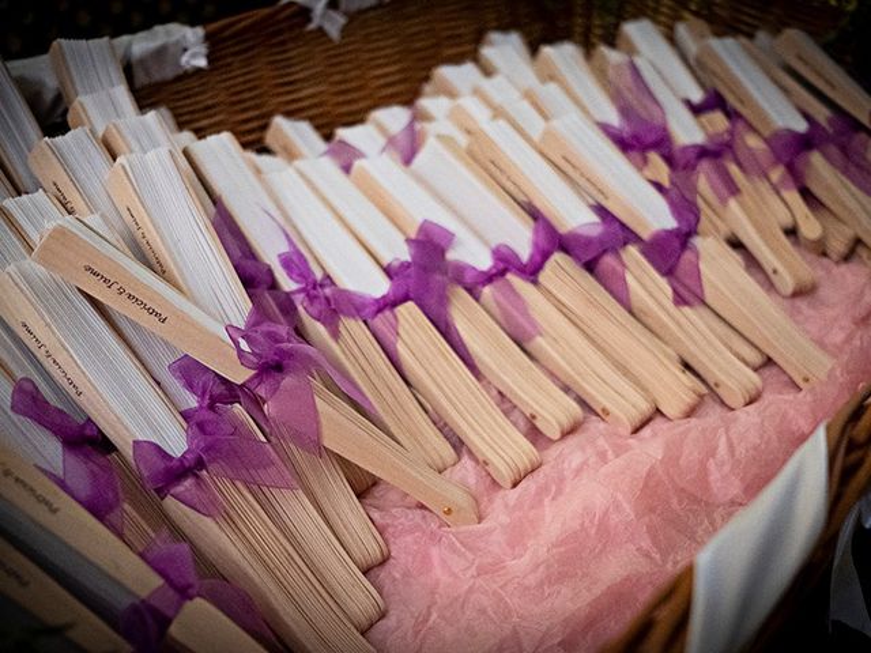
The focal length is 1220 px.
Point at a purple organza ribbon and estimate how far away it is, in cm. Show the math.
Position in the image: (211, 457)
Opposite edges: (136, 467), (278, 457)
Size in the image = √((278 − 136)² + (467 − 457)²) = 142 px
Real size ≈ 5.5 cm
Distance = focal length × real size / size in the image = 1220 × 5.5 / 142 = 47.3 cm
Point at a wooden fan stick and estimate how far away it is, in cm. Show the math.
Position in the image: (225, 361)
Opposite edges: (45, 238), (474, 520)
Size in the image = √((474 − 45)² + (520 − 238)²) = 513 px
Real size ≈ 20.3 cm
Distance = focal length × real size / size in the image = 1220 × 20.3 / 513 = 48.3 cm
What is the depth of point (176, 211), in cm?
52.4
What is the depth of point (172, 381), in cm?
49.8
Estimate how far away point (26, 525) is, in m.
0.42
